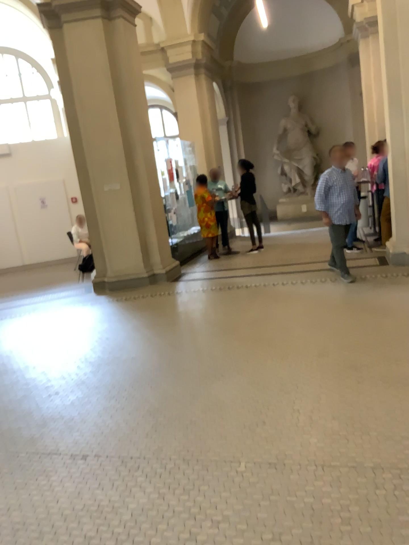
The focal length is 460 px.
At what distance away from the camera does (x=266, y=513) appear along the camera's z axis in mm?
2031

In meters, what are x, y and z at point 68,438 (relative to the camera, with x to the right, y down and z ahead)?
(-0.87, 1.07, 2.92)

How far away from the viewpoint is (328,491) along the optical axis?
211 centimetres

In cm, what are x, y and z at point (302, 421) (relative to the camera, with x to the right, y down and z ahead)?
(58, 89, 272)

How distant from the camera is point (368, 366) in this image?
3330 mm

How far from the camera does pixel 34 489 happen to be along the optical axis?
2.45 meters

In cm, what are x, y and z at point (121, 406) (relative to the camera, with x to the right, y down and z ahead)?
(-59, 96, 325)

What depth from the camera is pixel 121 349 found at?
443 cm

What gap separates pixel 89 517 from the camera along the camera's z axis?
7.11 ft

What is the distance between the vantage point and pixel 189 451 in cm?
258

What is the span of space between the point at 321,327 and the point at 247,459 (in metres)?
2.08

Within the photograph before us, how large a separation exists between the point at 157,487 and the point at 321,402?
1176 millimetres

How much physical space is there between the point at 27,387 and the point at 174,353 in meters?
1.26

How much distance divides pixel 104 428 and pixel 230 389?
35.4 inches

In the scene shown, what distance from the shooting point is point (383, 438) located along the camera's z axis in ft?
8.03

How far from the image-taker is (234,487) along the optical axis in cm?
222
